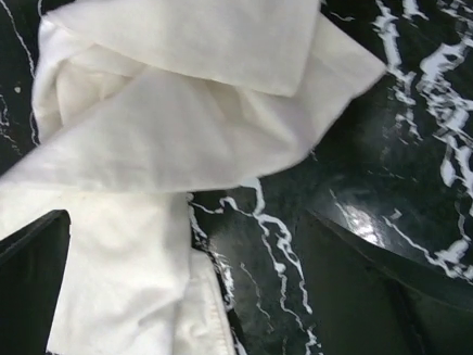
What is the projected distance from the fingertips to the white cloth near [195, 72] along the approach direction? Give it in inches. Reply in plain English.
Along the tool axis, the white cloth near [195, 72] sits beyond the tool tip by 4.0 inches.
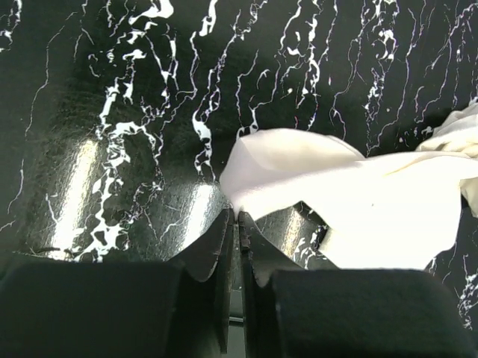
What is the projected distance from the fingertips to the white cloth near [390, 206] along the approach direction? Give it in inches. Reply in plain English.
Along the tool axis, the white cloth near [390, 206] sits beyond the tool tip by 4.9 inches.
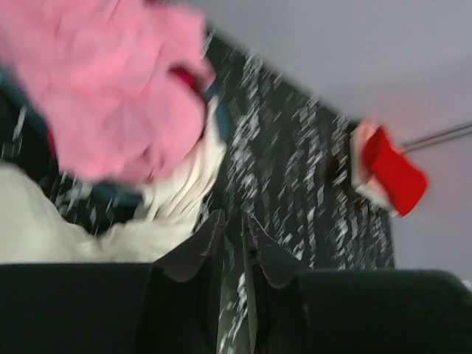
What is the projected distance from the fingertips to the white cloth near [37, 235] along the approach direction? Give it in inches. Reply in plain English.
Along the tool axis, the white cloth near [37, 235] sits beyond the tool tip by 2.6 inches.
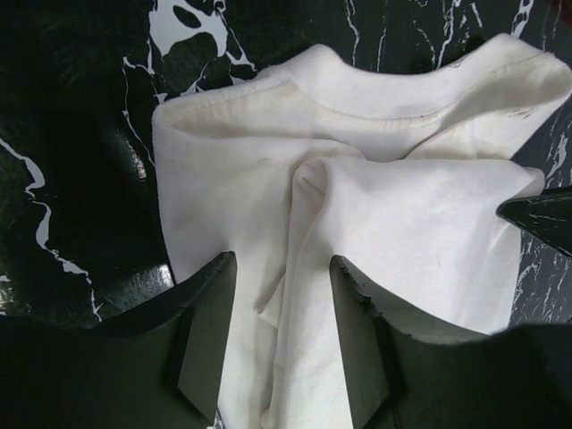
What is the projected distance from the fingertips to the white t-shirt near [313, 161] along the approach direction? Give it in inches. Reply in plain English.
Along the tool axis, the white t-shirt near [313, 161] sits beyond the tool tip by 1.2 inches.
